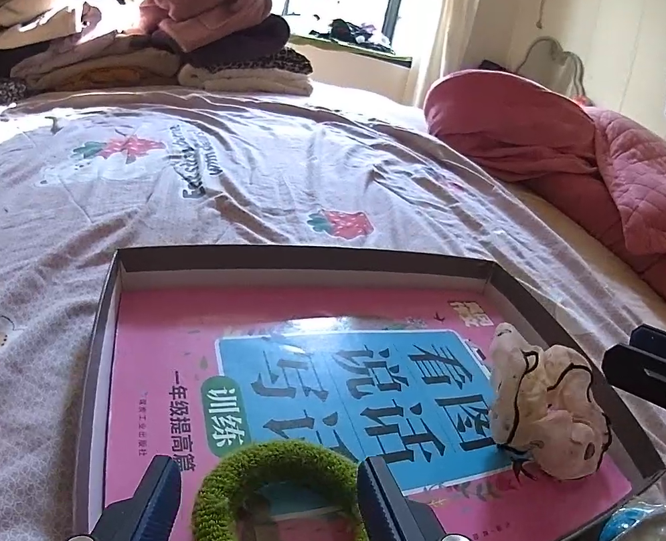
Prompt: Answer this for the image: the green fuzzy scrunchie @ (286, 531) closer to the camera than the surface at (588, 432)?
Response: Yes.

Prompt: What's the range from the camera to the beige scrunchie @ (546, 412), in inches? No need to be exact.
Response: 7 in.

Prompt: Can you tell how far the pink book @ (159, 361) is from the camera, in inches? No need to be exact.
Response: 8 in.

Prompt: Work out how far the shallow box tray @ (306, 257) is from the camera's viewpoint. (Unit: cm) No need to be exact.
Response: 29 cm.

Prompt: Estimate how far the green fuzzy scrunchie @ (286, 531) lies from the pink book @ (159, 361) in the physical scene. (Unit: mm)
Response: 113 mm.

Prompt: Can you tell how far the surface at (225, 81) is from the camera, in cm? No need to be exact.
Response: 101 cm.

